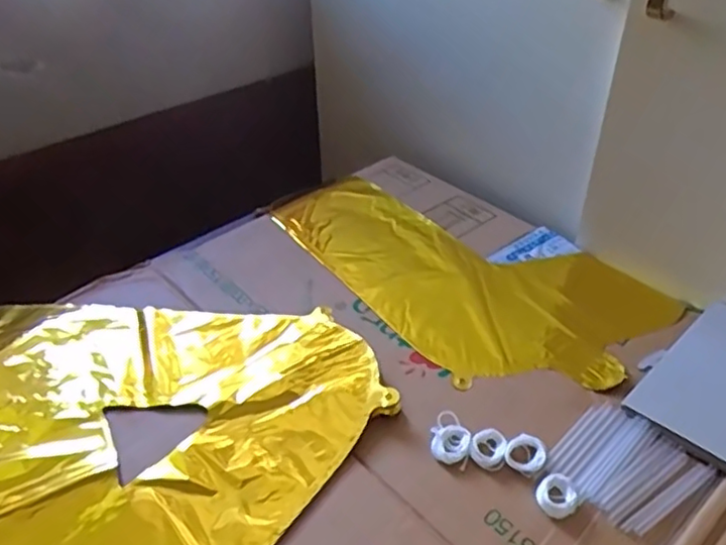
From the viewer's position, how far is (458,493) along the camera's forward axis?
1.432 ft

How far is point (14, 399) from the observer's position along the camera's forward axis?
0.504m

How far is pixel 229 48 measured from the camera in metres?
1.186

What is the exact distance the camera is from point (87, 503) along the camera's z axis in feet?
1.379

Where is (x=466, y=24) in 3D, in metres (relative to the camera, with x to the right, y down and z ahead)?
(0.163, -0.391, 1.043)

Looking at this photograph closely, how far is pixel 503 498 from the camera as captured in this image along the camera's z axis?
432mm

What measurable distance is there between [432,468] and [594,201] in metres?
0.311

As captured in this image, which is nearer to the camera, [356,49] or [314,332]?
[314,332]

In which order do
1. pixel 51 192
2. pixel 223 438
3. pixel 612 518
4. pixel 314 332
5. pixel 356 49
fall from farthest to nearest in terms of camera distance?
1. pixel 356 49
2. pixel 51 192
3. pixel 314 332
4. pixel 223 438
5. pixel 612 518

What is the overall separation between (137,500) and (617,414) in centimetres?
33.7

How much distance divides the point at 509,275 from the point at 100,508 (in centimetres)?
39.2

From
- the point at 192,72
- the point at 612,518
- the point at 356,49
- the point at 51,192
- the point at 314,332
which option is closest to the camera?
the point at 612,518

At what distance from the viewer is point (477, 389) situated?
19.85 inches

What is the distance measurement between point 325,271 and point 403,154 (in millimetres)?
581

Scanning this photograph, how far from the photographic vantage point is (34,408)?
494 mm

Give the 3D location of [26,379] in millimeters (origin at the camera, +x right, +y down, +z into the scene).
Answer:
(-265, 85, 522)

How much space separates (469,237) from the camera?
0.662 metres

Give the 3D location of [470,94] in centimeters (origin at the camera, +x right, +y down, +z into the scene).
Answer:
(18.3, -30.4, 112.9)

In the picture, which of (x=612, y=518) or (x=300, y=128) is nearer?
(x=612, y=518)

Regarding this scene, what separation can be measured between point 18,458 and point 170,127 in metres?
0.621

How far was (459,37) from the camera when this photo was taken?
1055mm

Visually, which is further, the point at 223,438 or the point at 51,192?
the point at 51,192

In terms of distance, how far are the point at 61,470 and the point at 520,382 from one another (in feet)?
1.104
